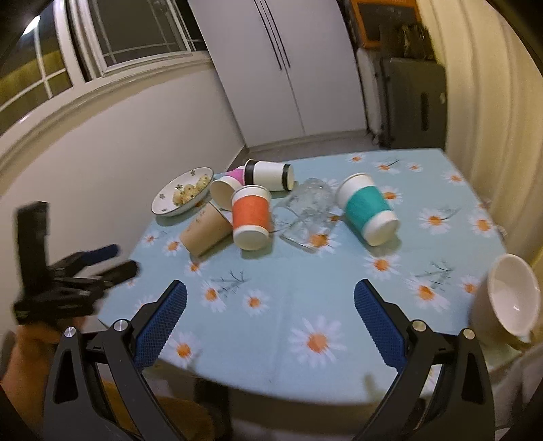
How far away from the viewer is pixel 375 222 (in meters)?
0.245

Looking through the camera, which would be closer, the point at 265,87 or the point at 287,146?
the point at 265,87

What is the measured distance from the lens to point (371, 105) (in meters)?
1.158

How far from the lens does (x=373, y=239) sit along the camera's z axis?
25.8 centimetres

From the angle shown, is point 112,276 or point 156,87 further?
point 156,87

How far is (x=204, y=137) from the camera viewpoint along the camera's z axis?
1217mm

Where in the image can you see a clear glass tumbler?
(307, 212)

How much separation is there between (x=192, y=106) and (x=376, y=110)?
1.202 m

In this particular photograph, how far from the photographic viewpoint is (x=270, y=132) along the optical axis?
1.571 m

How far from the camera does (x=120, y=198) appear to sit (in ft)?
2.206

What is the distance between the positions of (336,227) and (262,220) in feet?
0.395

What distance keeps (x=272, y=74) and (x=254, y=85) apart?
0.164m

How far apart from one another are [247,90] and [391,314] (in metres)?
1.670

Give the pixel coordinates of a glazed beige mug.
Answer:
(509,302)

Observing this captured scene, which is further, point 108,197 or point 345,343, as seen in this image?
point 108,197

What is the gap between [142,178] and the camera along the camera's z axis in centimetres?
77.9

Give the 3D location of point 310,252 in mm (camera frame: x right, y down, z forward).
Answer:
(62, 40, 308)

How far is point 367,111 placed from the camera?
1.262 meters

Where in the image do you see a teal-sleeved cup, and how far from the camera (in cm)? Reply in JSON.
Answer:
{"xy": [368, 210], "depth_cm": 25.6}

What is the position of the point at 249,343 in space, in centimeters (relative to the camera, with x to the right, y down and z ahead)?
(-2.4, 14.9, 23.3)
